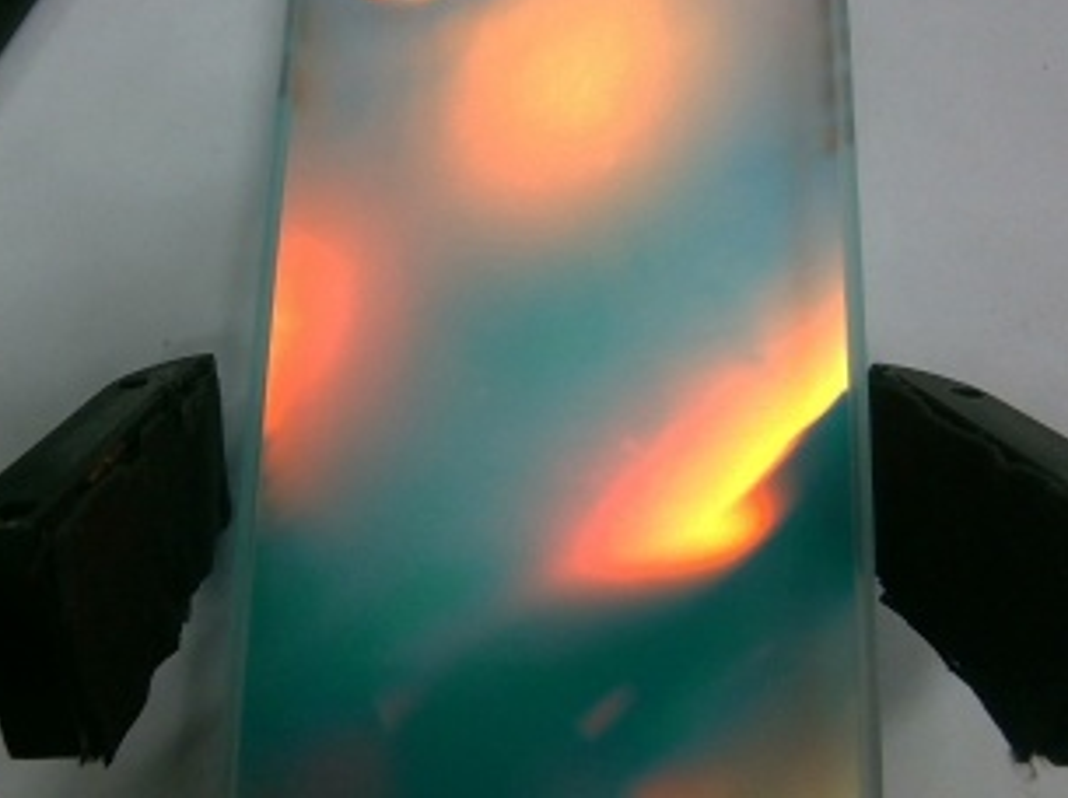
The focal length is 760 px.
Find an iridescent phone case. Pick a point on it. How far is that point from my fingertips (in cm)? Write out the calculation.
Where the fingertips would meet: pixel (530, 429), depth ≈ 11.4 cm
Iridescent phone case: pixel (562, 617), depth ≈ 7.9 cm
Ahead = object depth - fingertip depth = 7.9 - 11.4 = -3.5 cm
Right of the fingertips ≈ 0.0 cm
Down from the fingertips ≈ 1.7 cm
Total distance = √(ahead² + right² + down²) = √((-3.5)² + 0.0² + 1.7²) = 3.9 cm
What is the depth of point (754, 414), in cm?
8.3
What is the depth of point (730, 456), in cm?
8.2
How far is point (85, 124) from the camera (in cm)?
10.6
